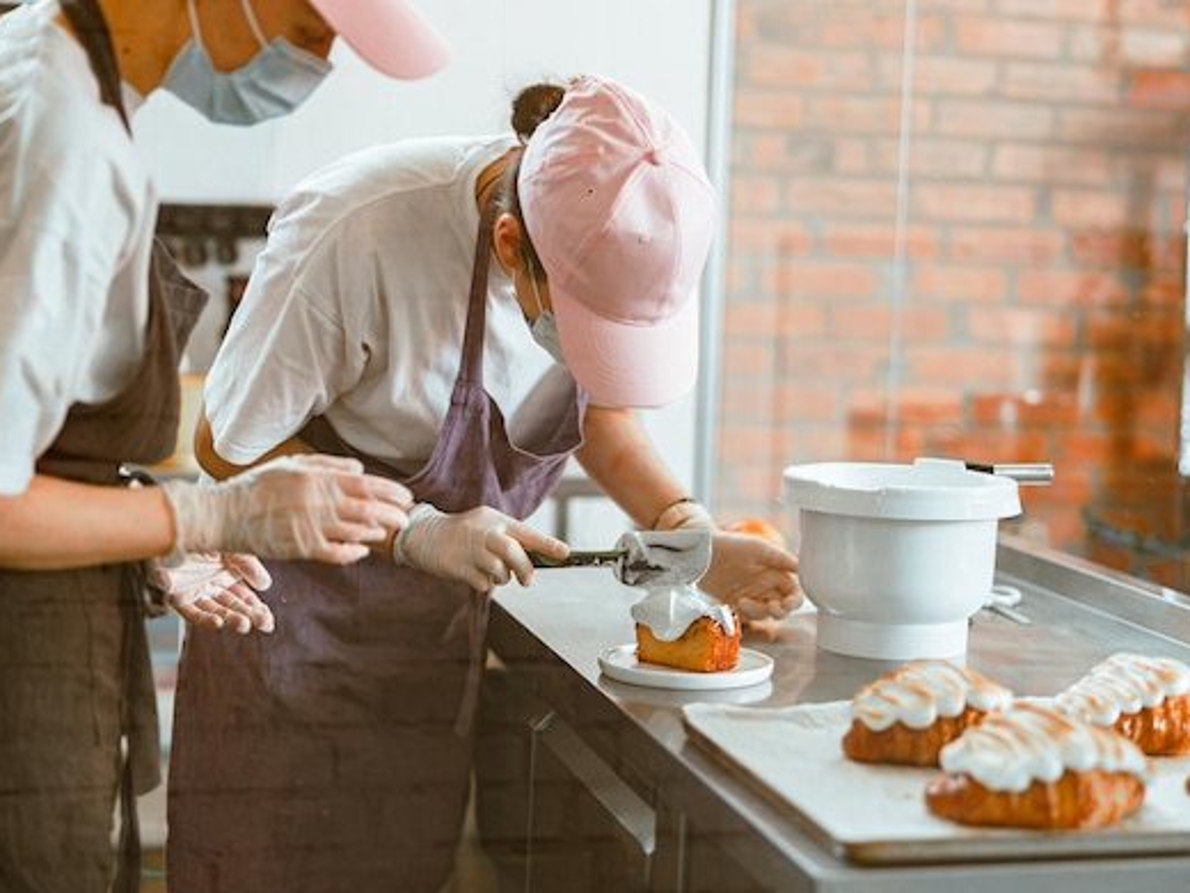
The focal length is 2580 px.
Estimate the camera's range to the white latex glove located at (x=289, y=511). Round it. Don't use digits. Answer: One hundred seventy-six centimetres
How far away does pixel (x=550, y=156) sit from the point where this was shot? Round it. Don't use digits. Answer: One hundred ninety-nine centimetres
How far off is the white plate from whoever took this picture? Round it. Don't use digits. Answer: Two hundred four centimetres
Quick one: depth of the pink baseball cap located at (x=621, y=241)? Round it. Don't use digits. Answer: Two hundred one centimetres
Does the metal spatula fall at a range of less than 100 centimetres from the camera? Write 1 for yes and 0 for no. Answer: 0
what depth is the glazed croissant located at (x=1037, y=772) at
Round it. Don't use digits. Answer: One hundred seventy-six centimetres
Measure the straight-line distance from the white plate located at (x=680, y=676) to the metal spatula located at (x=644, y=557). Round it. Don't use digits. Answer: Ten centimetres
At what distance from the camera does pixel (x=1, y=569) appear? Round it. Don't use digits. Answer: One hundred sixty-eight centimetres
